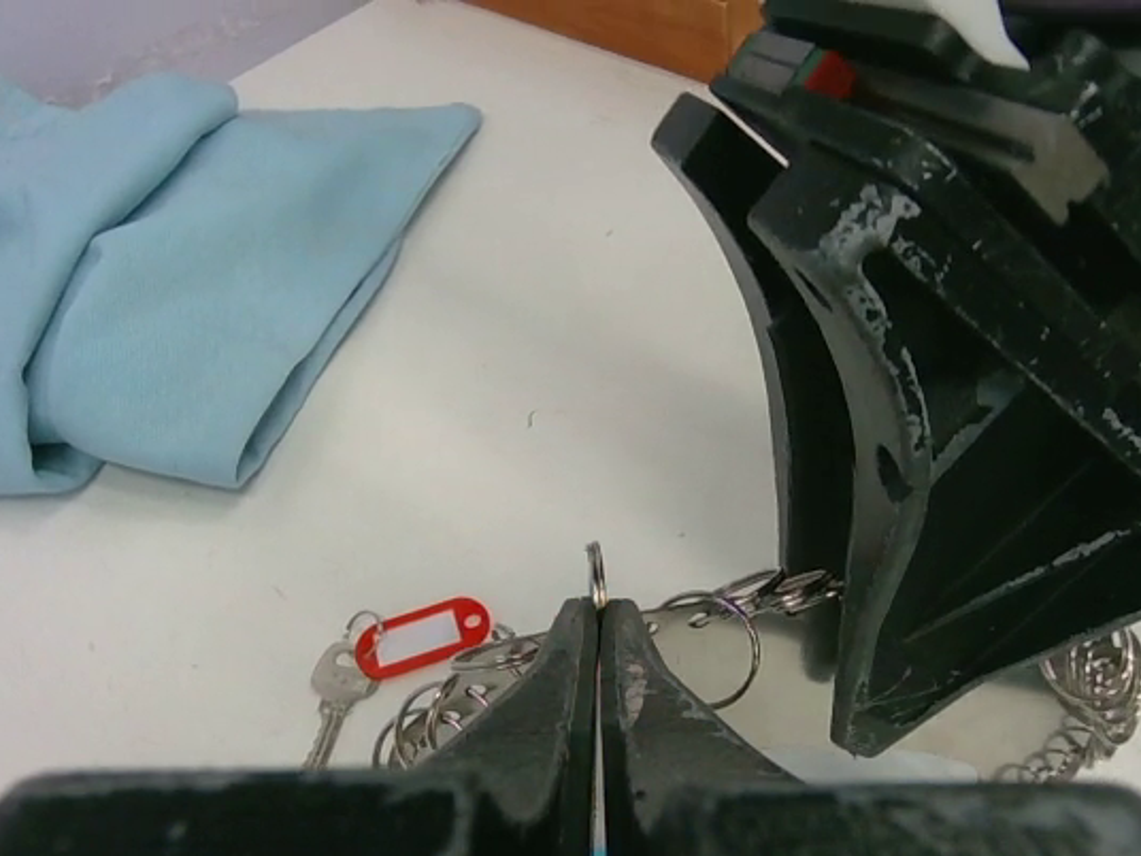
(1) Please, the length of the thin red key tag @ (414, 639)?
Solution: ~0.049m
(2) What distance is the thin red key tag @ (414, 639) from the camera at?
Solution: ~0.294m
